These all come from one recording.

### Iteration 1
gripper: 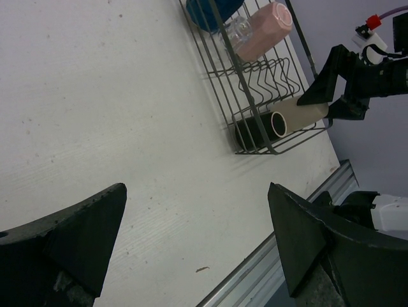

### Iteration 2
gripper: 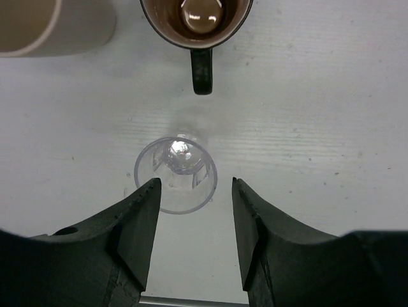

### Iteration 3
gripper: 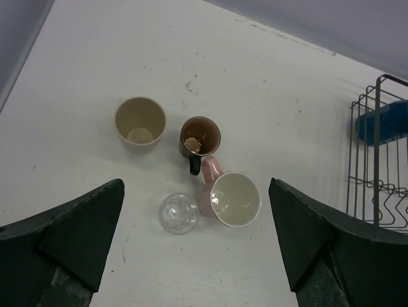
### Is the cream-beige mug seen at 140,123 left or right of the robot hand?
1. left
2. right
1.

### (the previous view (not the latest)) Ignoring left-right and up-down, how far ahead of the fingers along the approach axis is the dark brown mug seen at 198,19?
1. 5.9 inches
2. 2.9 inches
1.

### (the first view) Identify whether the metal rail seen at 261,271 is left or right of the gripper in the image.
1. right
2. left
1.

